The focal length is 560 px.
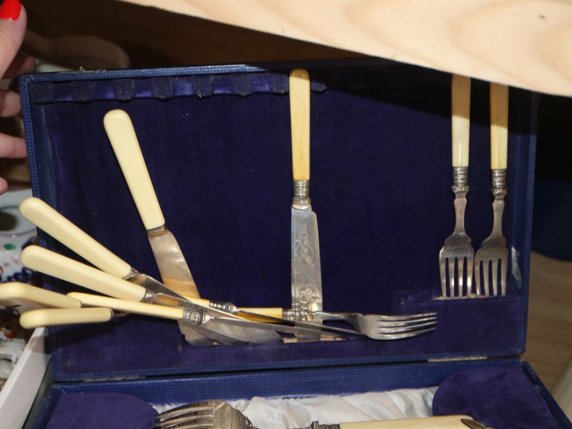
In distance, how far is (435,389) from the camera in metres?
0.66

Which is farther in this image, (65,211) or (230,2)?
(65,211)

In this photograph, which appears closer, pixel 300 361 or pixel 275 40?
pixel 300 361

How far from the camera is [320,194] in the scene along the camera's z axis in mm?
600

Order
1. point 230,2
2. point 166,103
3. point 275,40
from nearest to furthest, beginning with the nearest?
point 230,2 → point 166,103 → point 275,40

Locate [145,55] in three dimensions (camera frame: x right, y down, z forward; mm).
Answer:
(-225, -255, 898)

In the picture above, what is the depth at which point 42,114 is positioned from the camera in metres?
0.56

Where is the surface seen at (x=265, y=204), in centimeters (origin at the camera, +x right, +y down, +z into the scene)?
(-2, -1, 60)

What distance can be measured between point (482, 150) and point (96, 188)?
0.41 metres

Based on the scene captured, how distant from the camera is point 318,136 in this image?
58cm

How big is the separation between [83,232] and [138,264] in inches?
3.6

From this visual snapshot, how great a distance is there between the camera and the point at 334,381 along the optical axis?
643 millimetres

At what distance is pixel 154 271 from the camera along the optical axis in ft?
2.04

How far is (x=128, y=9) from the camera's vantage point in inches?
37.2

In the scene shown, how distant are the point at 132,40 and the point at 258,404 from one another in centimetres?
62

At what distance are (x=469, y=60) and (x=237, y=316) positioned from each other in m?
0.35

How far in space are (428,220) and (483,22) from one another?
29cm

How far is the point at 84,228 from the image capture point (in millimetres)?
595

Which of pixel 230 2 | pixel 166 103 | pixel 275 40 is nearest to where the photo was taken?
pixel 230 2

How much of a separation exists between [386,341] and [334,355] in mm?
61

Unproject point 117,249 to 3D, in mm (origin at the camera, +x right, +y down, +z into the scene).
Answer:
(-182, 38, 606)

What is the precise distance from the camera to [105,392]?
63 cm

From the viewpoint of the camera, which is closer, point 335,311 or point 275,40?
point 335,311
